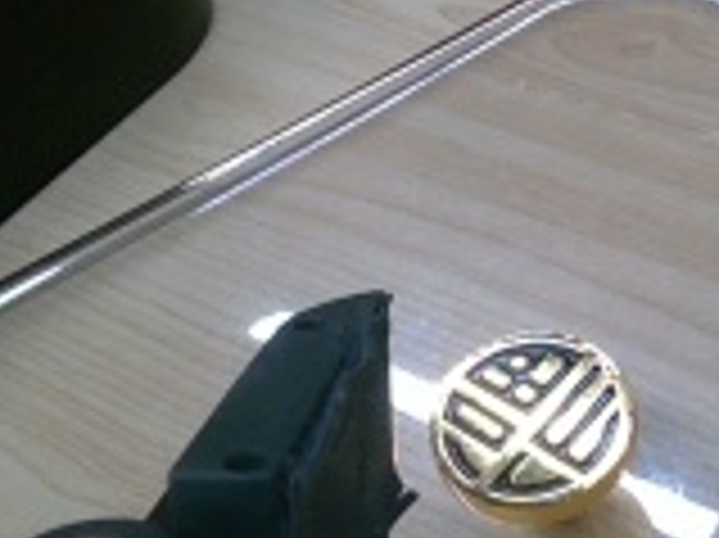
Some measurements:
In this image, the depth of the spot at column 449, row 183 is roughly 24 centimetres.
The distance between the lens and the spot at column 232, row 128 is 27 centimetres.
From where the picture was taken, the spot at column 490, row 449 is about 15 centimetres away.
